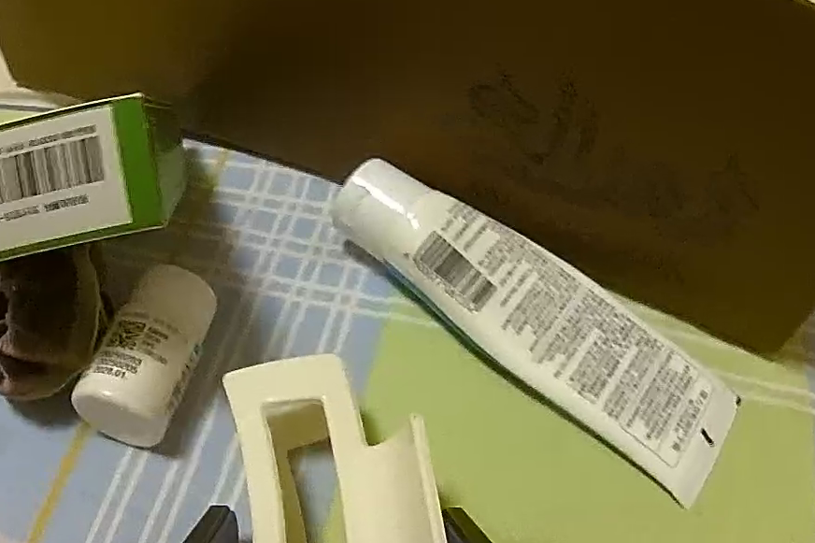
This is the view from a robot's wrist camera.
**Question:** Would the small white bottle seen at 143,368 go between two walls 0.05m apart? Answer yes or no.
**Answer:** Yes

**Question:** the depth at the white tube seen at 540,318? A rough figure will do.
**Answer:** Approximately 0.20m

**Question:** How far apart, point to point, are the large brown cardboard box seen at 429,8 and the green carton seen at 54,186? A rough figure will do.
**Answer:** Approximately 0.10m

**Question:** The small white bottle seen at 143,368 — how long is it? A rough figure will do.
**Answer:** Approximately 0.05m

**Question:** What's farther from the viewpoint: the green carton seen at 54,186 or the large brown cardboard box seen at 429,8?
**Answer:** The large brown cardboard box

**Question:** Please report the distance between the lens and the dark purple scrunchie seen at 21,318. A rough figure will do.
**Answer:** Approximately 0.17m

